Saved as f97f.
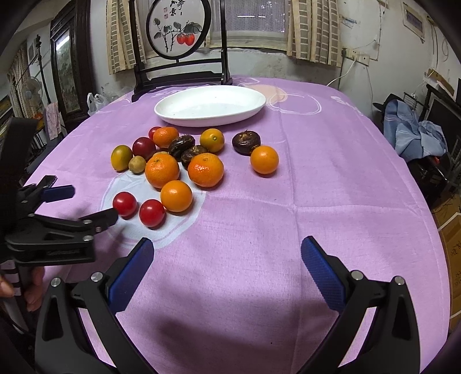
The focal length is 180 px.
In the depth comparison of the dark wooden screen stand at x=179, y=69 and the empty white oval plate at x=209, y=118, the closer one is the empty white oval plate.
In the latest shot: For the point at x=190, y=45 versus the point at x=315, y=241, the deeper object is the point at x=190, y=45.
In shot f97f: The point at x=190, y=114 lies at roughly 15 inches from the camera.
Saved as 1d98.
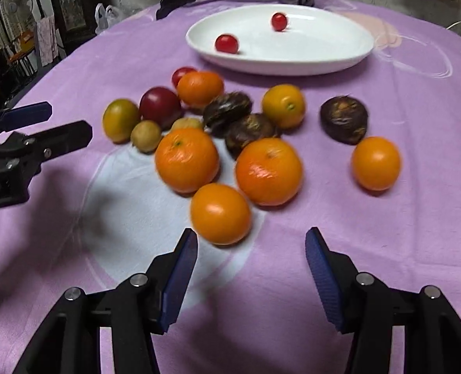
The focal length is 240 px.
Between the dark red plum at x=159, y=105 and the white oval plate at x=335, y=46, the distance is 10 inches.
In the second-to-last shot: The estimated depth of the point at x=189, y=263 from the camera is 6 inches.
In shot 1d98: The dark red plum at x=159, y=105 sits 8 inches from the camera.
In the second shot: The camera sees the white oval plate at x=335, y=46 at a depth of 11 inches.
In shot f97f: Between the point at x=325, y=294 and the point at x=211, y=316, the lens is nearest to the point at x=325, y=294.
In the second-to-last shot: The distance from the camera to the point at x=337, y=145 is 11 inches.
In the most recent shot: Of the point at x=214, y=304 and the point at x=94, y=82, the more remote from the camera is the point at x=94, y=82.
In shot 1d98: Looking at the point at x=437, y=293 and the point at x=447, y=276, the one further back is the point at x=447, y=276.
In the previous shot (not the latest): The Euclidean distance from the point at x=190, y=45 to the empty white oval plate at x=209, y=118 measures 15 inches.
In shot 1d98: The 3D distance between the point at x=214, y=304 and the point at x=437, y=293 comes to 4 inches.
